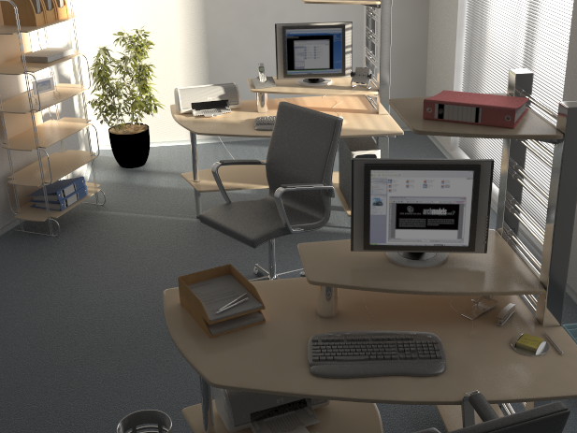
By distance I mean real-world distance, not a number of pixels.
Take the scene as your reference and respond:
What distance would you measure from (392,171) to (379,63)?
2.57 m

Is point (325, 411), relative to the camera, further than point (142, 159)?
No

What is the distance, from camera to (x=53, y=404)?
3916mm

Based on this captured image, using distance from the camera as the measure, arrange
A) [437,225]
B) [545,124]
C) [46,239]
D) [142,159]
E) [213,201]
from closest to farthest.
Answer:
[545,124], [437,225], [46,239], [213,201], [142,159]

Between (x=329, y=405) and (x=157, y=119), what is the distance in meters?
4.48

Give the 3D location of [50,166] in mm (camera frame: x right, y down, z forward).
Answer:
(-1560, -324, 5472)

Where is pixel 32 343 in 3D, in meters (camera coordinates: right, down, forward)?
(-1.36, 0.68, 4.42)

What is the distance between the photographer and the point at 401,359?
284 cm

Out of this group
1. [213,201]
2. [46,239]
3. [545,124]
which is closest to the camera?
[545,124]

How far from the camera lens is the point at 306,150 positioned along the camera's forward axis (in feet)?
15.0

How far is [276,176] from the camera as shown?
4779 mm

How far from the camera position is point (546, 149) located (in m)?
2.97

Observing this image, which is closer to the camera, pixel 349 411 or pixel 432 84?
pixel 349 411

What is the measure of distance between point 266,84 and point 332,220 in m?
1.04

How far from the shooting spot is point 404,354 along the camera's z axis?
285 centimetres

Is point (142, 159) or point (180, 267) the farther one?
point (142, 159)

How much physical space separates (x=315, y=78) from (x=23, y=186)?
2167 mm

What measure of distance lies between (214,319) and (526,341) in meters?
1.12

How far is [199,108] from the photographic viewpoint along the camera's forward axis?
5747mm

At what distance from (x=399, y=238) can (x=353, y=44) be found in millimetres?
4427

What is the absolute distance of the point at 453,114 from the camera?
2.88m

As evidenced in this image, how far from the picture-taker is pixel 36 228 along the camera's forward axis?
229 inches

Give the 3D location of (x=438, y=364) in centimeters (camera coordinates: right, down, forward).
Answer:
(51, 50, 280)
